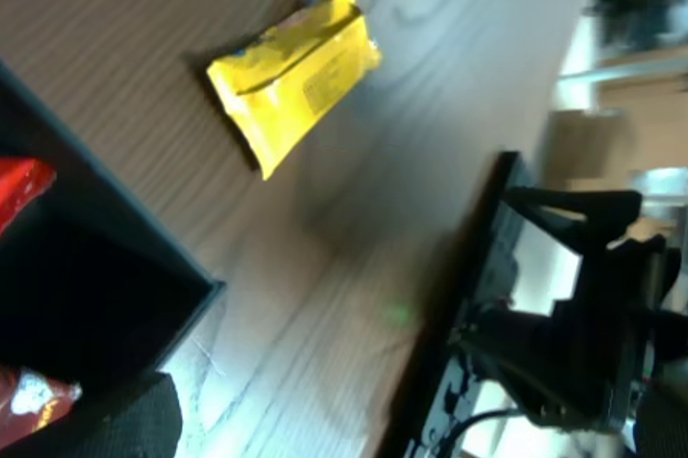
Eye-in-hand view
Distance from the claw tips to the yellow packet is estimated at 20.6cm.
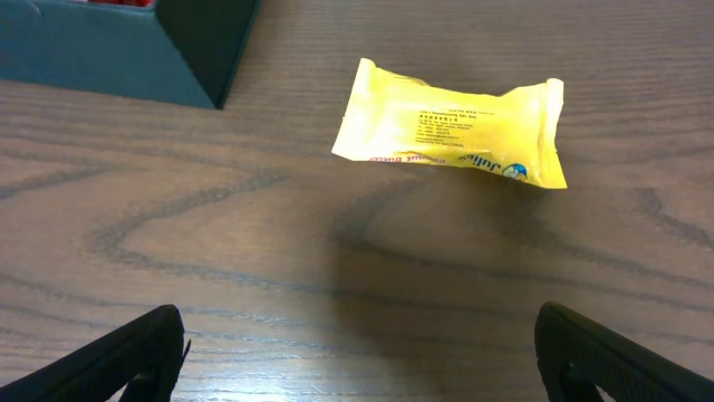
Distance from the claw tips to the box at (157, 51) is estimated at 17.4cm.
